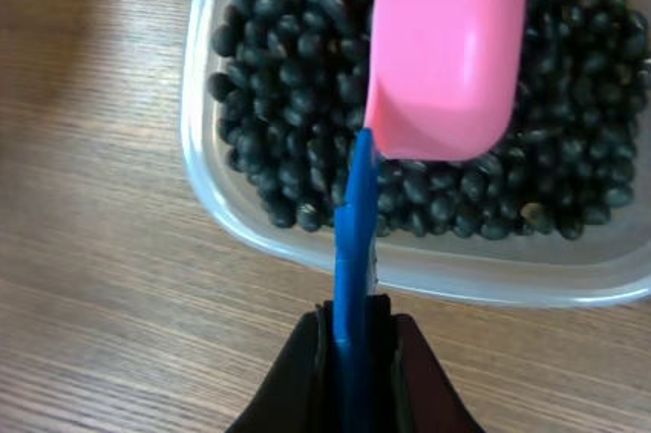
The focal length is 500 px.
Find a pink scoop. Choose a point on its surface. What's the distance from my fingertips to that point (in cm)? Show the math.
Where the fingertips would meet: at (359, 339), depth ≈ 9.5 cm
Pink scoop: at (449, 5), depth ≈ 11.9 cm
Ahead = object depth − fingertip depth = 11.9 − 9.5 = 2.4 cm
Right of the fingertips ≈ 2.1 cm
Down from the fingertips ≈ -7.1 cm
Straight-line distance = √(ahead² + right² + down²) = √(2.4² + 2.1² + (-7.1)²) = 7.8 cm
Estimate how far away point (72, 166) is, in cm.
25.3
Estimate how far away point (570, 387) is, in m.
0.203
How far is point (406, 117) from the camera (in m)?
0.126
